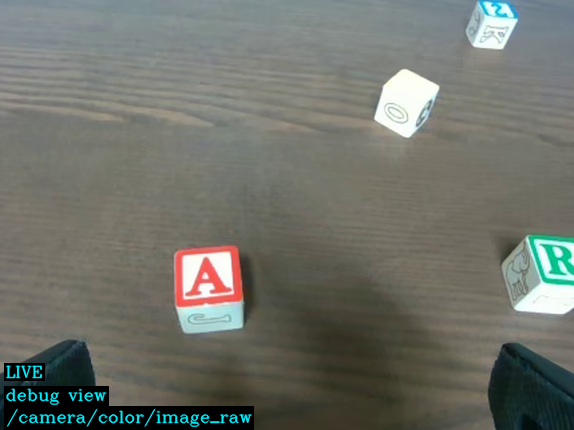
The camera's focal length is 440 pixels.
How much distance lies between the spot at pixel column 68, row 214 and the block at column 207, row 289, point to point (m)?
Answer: 0.111 m.
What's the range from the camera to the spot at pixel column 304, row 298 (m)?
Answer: 0.228 m.
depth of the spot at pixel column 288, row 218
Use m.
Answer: 0.259 m.
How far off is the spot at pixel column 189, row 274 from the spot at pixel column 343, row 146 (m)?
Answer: 0.152 m.
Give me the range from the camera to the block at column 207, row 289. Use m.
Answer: 0.193 m.
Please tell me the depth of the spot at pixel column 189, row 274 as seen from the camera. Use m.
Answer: 0.196 m.
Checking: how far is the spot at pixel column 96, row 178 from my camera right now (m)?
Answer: 0.267 m.
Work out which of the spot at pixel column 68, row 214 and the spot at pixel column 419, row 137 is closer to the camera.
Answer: The spot at pixel column 68, row 214.
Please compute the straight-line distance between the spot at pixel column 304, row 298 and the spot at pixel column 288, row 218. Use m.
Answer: 0.053 m.
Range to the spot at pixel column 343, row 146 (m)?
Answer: 0.299 m.
